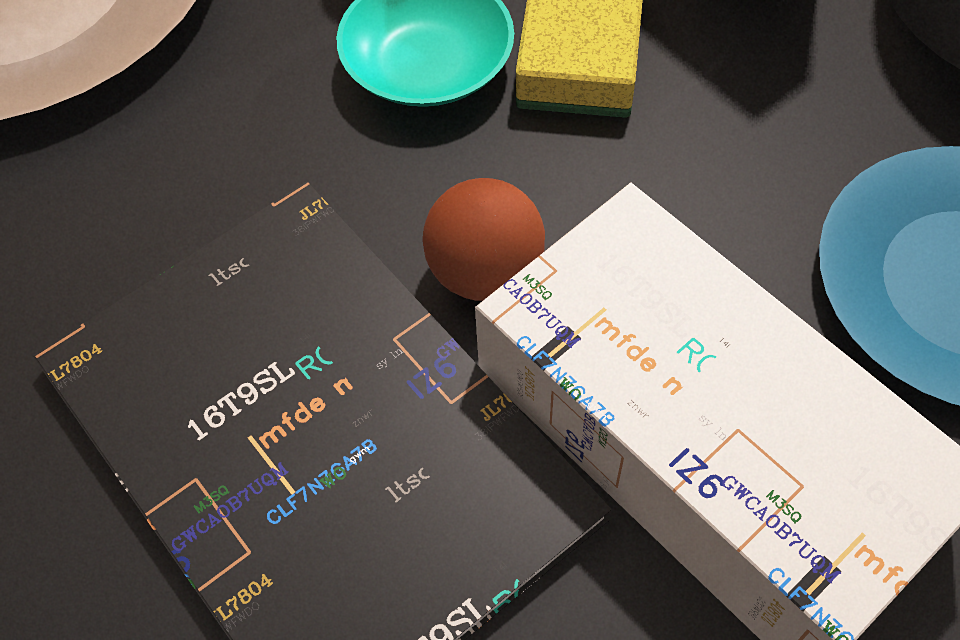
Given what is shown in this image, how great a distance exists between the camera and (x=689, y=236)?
0.480 m

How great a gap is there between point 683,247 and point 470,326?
0.110 m

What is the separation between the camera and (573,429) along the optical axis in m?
0.467

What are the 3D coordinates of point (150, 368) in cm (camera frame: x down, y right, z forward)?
(2.2, -14.9, 50.6)

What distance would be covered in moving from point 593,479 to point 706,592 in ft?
0.219

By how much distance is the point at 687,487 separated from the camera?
423 millimetres

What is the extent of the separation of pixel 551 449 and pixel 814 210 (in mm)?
190

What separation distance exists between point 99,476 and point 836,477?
12.29 inches

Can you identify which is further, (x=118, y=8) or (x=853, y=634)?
(x=118, y=8)

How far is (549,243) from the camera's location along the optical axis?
1.805 ft

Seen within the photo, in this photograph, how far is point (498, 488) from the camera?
0.472 m

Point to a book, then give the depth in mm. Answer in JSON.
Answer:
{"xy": [318, 440], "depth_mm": 486}

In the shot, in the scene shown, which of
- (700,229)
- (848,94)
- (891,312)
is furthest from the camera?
(848,94)

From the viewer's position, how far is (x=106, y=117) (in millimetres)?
599

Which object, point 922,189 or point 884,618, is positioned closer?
point 884,618

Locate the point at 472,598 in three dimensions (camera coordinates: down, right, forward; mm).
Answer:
(112, -3, 449)

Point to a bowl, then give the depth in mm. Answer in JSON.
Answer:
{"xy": [424, 47], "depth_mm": 612}

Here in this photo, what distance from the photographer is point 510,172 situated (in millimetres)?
573

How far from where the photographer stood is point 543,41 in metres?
0.579
